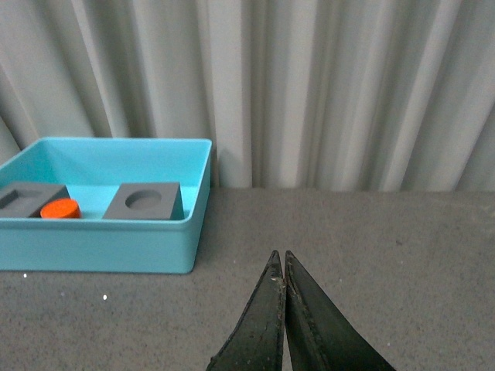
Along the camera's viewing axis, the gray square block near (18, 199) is 18.1 in out.
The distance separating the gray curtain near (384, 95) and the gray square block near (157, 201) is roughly 16.8 in.
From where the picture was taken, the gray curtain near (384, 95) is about 21.3 in away.
